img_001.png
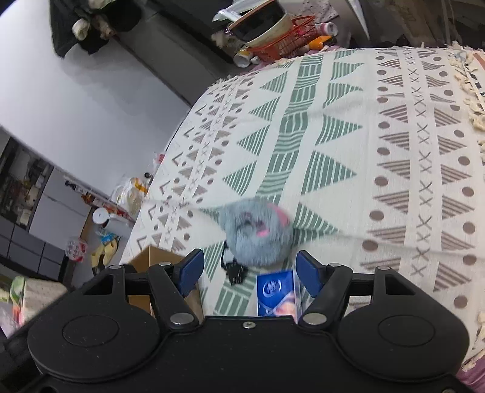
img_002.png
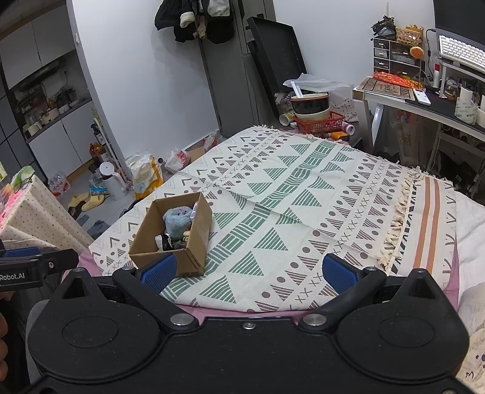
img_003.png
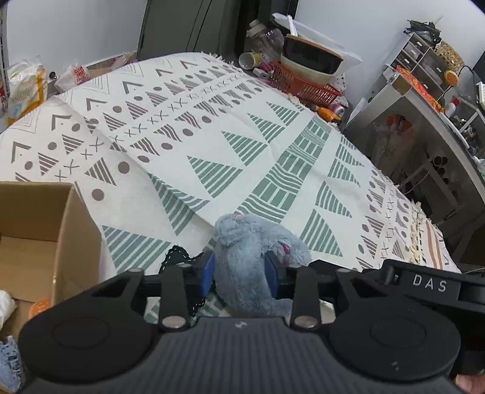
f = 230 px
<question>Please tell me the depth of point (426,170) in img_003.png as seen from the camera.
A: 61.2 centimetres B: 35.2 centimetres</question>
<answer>A</answer>
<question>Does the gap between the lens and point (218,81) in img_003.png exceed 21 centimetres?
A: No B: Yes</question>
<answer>B</answer>
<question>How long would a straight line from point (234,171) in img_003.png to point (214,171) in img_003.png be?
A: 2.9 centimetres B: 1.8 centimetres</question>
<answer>A</answer>
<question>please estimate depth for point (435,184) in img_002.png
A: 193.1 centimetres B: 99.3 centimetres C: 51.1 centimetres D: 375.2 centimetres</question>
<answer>C</answer>
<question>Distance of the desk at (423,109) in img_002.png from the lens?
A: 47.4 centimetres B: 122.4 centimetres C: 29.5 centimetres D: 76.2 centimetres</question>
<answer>A</answer>
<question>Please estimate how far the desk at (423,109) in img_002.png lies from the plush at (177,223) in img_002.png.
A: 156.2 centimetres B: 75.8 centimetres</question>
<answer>B</answer>
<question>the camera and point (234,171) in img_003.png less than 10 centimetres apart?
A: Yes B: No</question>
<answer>B</answer>
